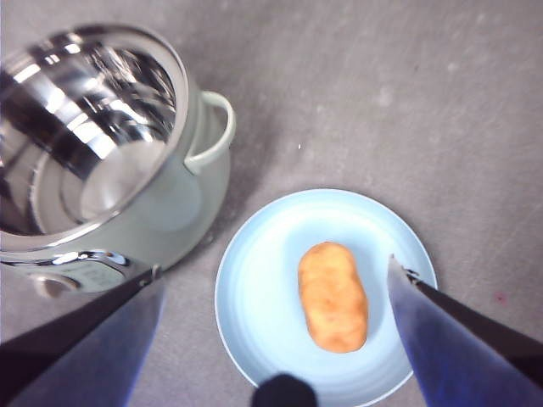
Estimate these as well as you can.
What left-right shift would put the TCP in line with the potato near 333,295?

right: 4.5 centimeters

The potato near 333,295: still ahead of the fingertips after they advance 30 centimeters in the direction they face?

no

